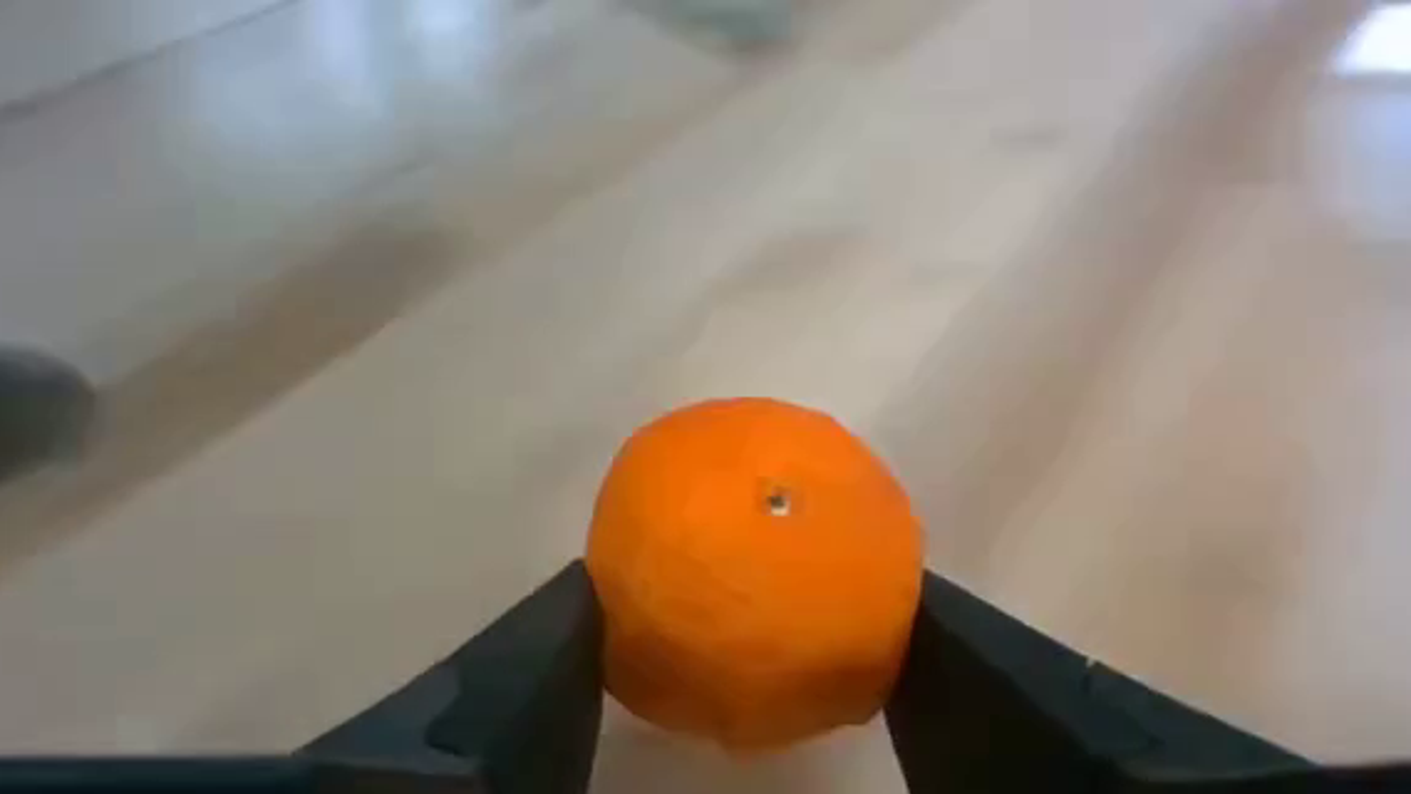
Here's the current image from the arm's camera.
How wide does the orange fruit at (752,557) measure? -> 3.7 centimeters
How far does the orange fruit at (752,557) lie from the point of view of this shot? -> 8.4 centimeters
